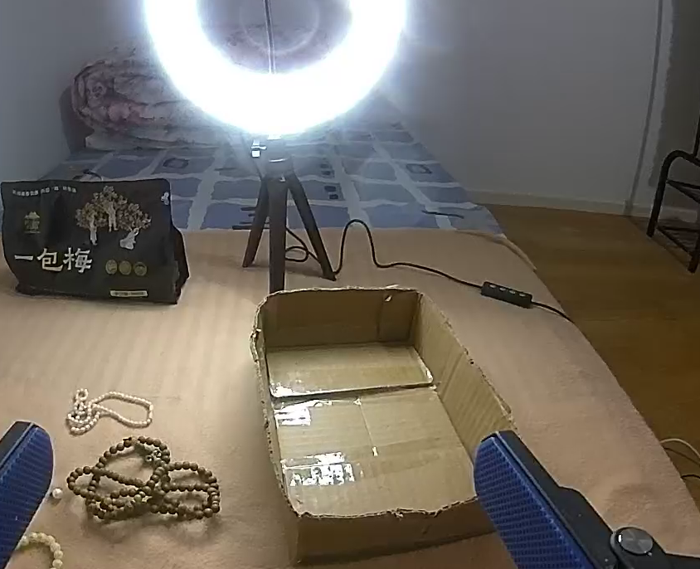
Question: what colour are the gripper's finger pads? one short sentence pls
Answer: The gripper's finger pads are blue.

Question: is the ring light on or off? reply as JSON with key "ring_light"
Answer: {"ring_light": "on"}

Question: Say which is nearer to the lens: the open cardboard box at <363, 424> or the wooden beads at <143, 482>.
Answer: The wooden beads.

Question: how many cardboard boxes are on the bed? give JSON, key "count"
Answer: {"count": 1}

